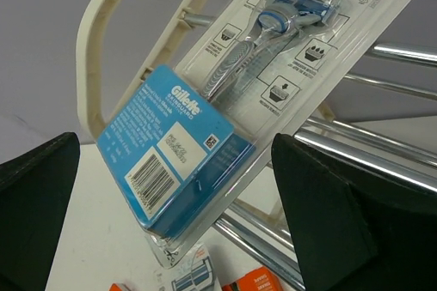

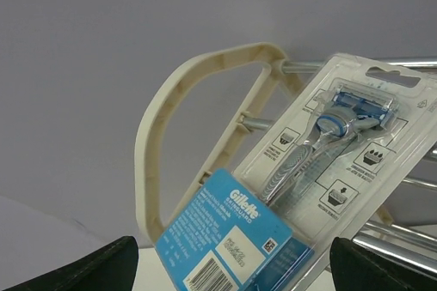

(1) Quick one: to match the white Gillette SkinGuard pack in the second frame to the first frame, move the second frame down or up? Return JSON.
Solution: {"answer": "up"}
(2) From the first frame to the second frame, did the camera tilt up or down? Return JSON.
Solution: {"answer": "up"}
